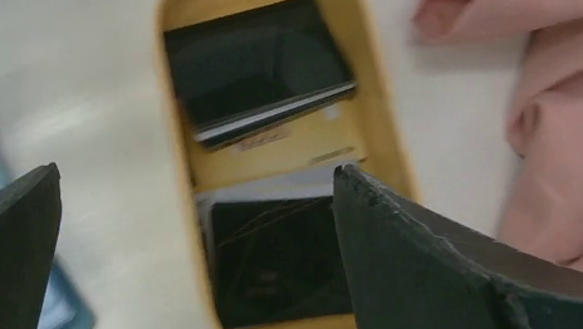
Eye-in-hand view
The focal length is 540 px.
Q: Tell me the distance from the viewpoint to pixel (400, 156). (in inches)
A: Around 10.1 inches.
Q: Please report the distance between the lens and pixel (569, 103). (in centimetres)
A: Close to 28.5 centimetres.
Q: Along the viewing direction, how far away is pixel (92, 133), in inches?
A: That's 10.2 inches.
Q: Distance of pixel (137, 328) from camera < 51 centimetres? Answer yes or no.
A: yes
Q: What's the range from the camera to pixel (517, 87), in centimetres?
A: Roughly 31.7 centimetres from the viewpoint.
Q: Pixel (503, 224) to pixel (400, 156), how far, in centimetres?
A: Close to 7.9 centimetres.
